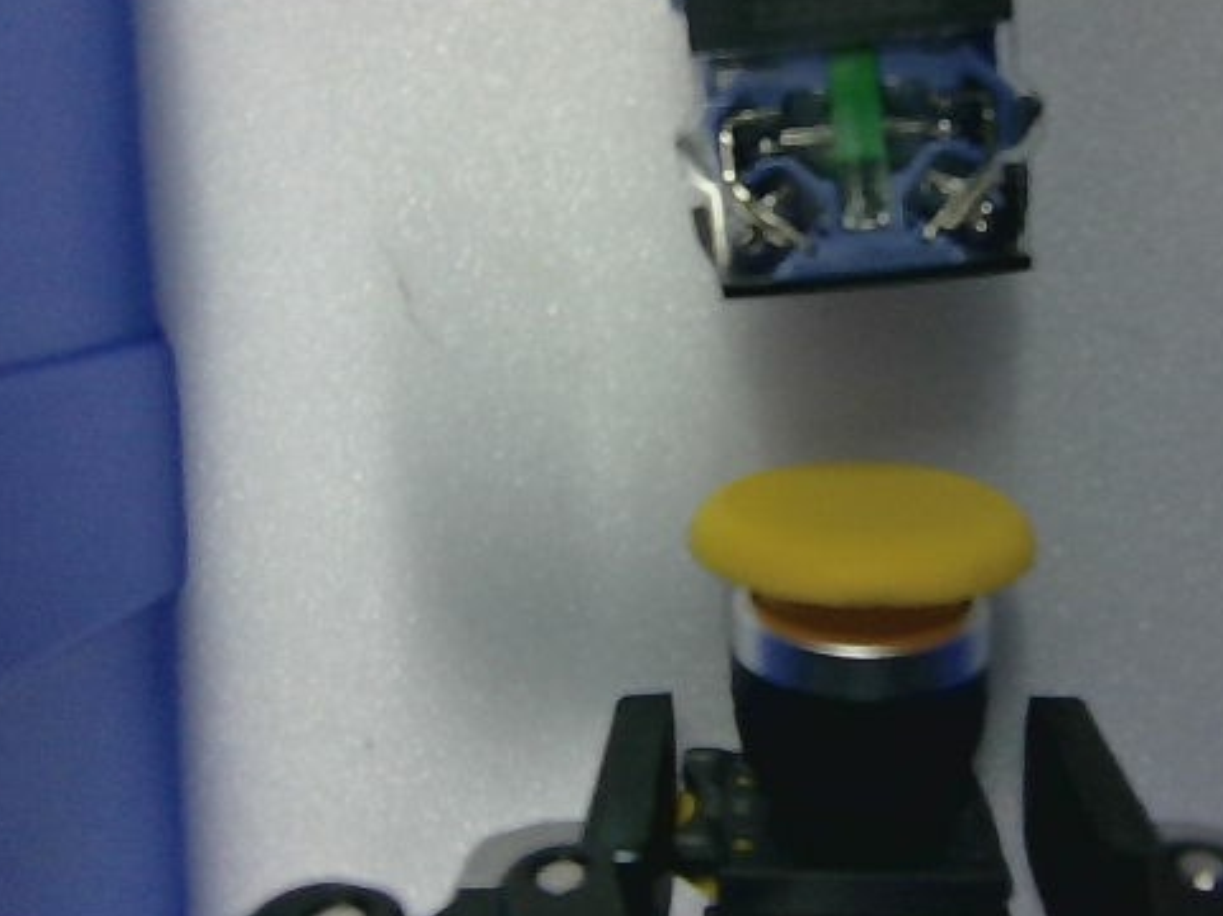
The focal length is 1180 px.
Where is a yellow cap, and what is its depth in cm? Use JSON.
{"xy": [850, 535], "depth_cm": 12.9}
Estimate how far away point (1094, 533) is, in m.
0.153
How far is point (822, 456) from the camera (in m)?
0.153
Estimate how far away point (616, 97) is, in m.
0.147
